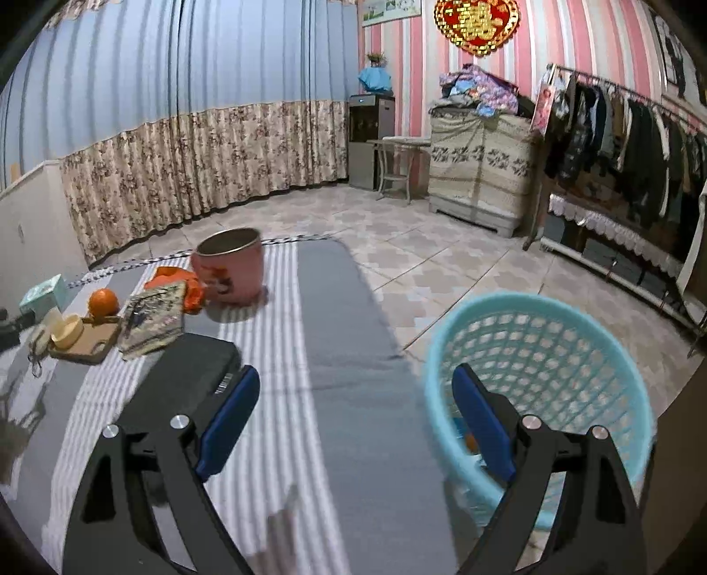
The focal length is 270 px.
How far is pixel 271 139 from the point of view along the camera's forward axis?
7.302 feet

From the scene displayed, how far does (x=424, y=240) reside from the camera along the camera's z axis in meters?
1.63

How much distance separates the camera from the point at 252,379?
0.10 meters

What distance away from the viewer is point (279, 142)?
2293 millimetres

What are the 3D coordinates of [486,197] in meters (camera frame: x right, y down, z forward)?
(0.941, -0.663, 1.698)

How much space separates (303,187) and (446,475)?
3015 millimetres

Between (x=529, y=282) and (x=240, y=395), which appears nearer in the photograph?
(x=240, y=395)

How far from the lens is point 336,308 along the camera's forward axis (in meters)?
0.29

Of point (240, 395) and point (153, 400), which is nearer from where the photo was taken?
point (240, 395)

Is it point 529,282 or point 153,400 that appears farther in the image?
point 529,282

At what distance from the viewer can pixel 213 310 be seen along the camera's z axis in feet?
0.93

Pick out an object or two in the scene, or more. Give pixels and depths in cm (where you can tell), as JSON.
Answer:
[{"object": "mask", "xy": [38, 338]}, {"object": "blue basket", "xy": [553, 354], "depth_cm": 27.0}]

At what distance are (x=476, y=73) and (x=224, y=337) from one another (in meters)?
2.25

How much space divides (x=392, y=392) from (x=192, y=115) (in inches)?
97.44

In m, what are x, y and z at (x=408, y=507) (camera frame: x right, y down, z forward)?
(0.033, 0.131, 0.123)

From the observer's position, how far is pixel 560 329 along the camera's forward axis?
25.6 centimetres

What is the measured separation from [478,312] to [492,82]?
2.07m

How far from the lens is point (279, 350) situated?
236 mm
